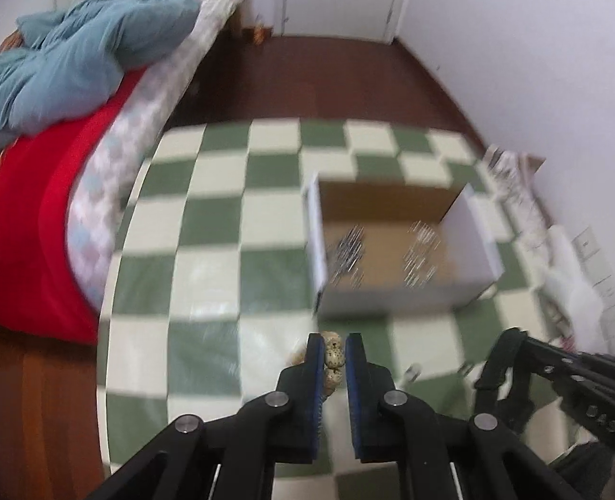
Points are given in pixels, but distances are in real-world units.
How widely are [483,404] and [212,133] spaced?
47.4 centimetres

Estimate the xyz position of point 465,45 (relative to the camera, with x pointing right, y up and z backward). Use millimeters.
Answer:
(782, 1082, -1073)

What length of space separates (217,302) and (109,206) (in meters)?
0.234

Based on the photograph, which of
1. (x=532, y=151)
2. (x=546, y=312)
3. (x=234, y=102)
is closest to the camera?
(x=546, y=312)

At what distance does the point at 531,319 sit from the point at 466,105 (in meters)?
1.334

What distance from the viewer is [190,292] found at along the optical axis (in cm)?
29.0

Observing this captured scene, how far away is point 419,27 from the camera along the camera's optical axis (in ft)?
4.815

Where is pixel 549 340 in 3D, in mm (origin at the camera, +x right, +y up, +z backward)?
(323, -119, -277)

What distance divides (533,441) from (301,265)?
1.169ft

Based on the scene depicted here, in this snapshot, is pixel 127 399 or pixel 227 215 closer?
pixel 127 399

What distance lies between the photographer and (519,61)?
0.756 metres

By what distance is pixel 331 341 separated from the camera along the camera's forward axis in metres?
0.130

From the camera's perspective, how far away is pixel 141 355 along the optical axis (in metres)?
0.250

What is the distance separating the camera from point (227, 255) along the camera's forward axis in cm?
31.5

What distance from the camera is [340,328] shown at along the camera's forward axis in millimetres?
281

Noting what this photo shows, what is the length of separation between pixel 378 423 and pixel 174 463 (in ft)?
0.168

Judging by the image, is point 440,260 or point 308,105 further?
point 308,105

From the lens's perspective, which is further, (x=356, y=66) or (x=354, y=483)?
(x=356, y=66)

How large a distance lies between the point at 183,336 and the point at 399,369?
218 mm

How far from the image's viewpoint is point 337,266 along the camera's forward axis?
0.314 meters

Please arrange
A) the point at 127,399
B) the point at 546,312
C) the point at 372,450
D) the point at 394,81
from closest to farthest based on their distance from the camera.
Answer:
the point at 372,450, the point at 127,399, the point at 546,312, the point at 394,81

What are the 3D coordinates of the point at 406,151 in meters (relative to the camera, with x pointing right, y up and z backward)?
(0.155, 0.159, -0.429)

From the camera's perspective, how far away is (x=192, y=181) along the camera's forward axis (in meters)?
0.369
